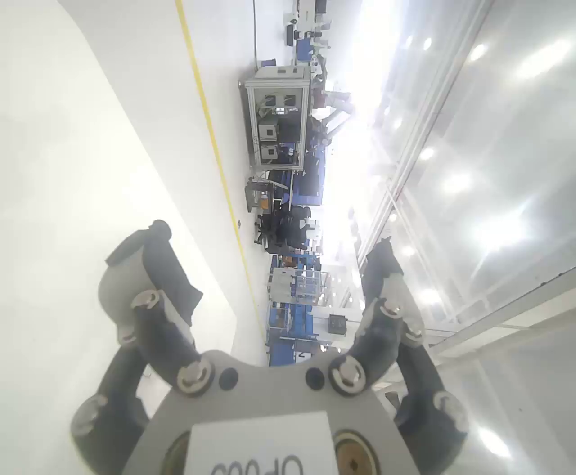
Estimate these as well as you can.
i need the depth for point [84, 94]
[metres] 0.29
depth of point [286, 283]
[metres] 5.85
please estimate depth for point [438, 335]
[metres] 4.21
Which of these two is further from the camera: point [169, 78], point [314, 180]? point [314, 180]
In this picture, how far from the camera is point [156, 270], in metres? 0.09
What's the depth to point [461, 19], in metres? 3.69
What's the as-the-crow-flies distance from point [438, 335] to point [156, 270], in metres? 5.76
